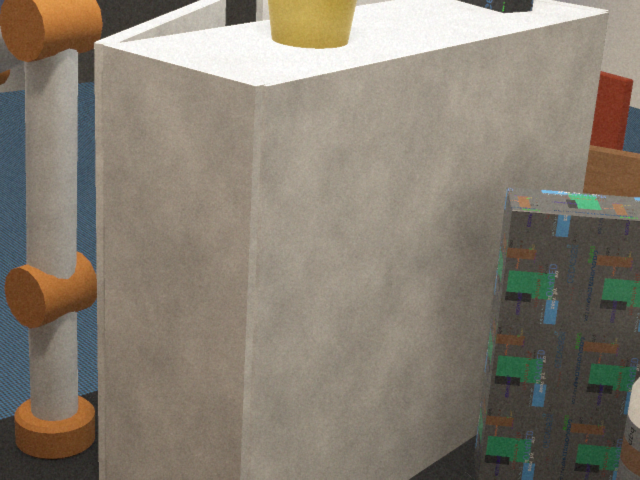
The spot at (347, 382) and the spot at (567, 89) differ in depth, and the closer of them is the spot at (347, 382).
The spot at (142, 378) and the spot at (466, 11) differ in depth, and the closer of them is the spot at (142, 378).
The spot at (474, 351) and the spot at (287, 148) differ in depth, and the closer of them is the spot at (287, 148).
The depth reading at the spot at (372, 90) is 89.4 cm.
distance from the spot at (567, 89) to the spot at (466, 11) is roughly 12.5 cm
